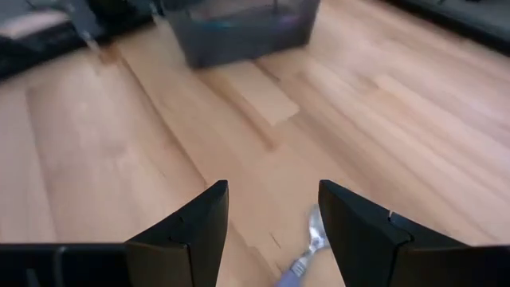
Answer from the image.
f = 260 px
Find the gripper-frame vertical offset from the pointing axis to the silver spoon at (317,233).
90 millimeters down
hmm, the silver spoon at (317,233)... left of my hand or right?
right
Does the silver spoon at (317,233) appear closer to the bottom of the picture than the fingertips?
yes
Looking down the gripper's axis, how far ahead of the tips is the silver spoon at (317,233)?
80 millimeters
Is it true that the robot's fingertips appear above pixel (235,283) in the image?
yes
